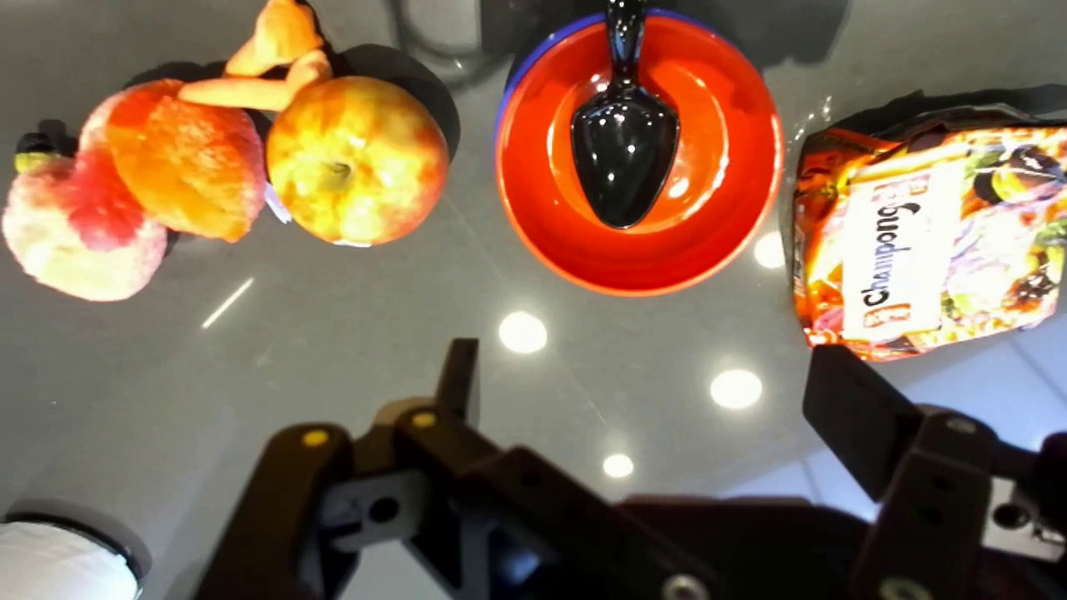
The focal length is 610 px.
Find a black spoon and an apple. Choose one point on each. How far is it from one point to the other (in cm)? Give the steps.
Black spoon: pixel (625, 158), depth ≈ 31.6 cm
Apple: pixel (358, 162), depth ≈ 29.0 cm
Offset across the image ≈ 13.1 cm
Depth offset = 31.6 - 29.0 = 2.6 cm
Distance = √(offset across the image² + depth offset²) = √(13.1² + 2.6²) = 13.4 cm
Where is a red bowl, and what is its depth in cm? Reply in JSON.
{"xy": [642, 262], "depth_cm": 34.4}
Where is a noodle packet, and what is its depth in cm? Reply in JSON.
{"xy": [951, 241], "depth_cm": 33.1}
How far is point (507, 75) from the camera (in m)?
0.34
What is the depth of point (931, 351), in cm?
42.5
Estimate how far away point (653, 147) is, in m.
0.31
